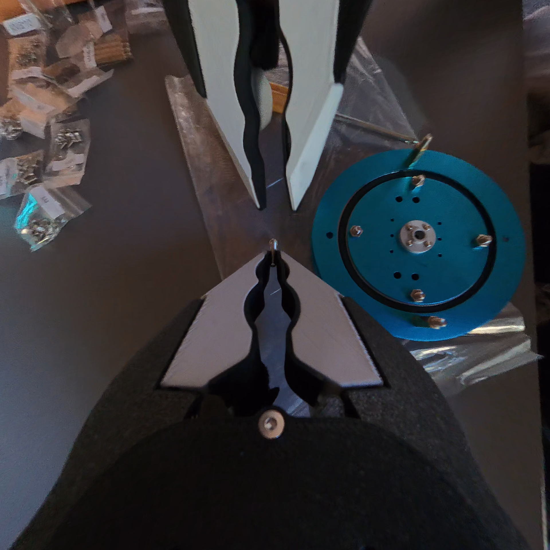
Which lies at the greater depth: the spot at pixel column 418, row 380 or the blue disc at pixel column 418, row 244?
the blue disc at pixel column 418, row 244
Is the spot at pixel column 320, row 341 or the spot at pixel column 18, row 263 the nearer one?
the spot at pixel column 320, row 341
Report the depth value at the brown worktop at pixel column 104, row 297. (in centimetres)
approx. 17.6cm
Which has the lower depth value, the spot at pixel column 280, row 77 or the spot at pixel column 334, row 45?
the spot at pixel column 334, row 45
What's the depth to the spot at pixel column 74, row 294 in centimetres?
approx. 17.9cm
The spot at pixel column 4, row 511: more than 10cm from the lens or not?
yes
